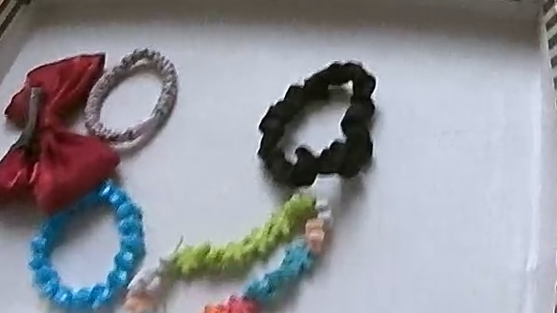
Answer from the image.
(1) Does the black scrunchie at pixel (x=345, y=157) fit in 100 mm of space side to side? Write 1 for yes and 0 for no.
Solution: 1
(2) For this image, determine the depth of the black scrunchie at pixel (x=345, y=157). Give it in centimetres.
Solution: 24.3
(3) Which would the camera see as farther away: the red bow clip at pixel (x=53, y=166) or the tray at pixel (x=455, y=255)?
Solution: red bow clip
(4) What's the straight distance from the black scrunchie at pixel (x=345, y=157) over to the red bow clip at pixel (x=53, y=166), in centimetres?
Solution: 13.6
